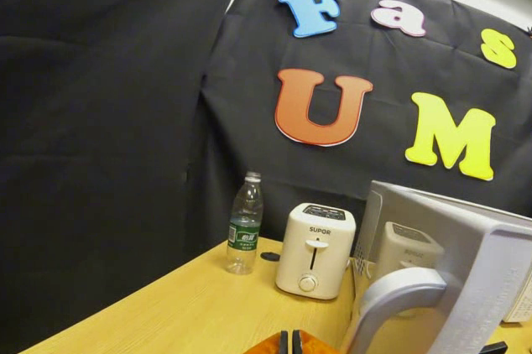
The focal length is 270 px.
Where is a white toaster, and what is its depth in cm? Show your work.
Location: (319, 235)
Endpoints: (283, 244), (349, 258)
Span in pixels = √((349 - 283)² + (258 - 244)²) = 67 px
Real span ≈ 11.0 cm
Depth = focal length × real span / span in pixels = 270 × 11.0 / 67 = 44.3 cm
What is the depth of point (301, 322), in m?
0.365
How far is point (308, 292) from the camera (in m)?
0.437
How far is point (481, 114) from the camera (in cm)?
69.2
